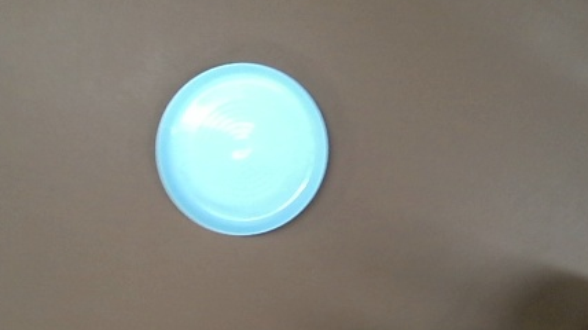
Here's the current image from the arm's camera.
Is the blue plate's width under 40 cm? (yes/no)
Yes.
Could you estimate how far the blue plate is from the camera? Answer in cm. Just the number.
59.0
